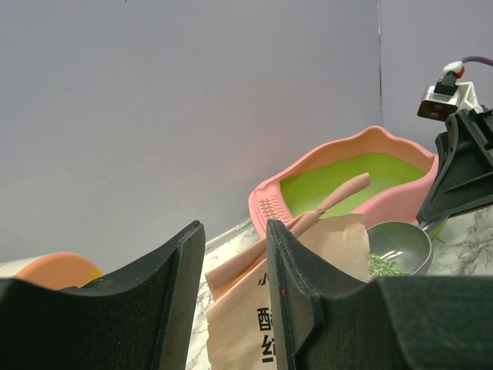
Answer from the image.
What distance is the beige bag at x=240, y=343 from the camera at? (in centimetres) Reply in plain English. Looking through the camera, the beige bag at x=240, y=343 is about 26.5cm away.
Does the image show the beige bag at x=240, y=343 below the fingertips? Yes.
